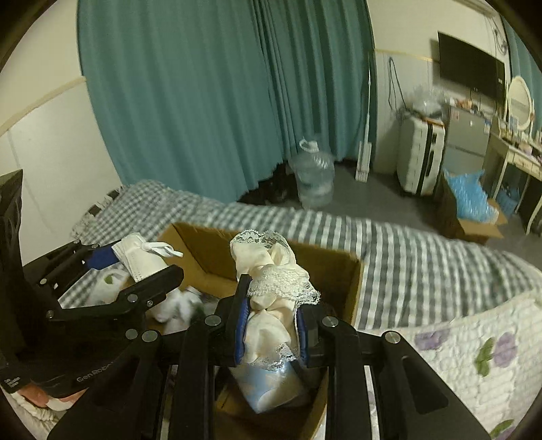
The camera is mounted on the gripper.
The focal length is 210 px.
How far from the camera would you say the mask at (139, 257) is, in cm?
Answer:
15.0 cm
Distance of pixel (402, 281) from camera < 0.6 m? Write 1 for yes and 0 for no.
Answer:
1
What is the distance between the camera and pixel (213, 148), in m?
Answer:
1.141 m
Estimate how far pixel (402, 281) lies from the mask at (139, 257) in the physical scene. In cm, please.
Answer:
29.7 cm
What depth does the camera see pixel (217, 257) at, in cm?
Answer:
24.7 cm
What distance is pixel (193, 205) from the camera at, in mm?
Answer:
462 mm
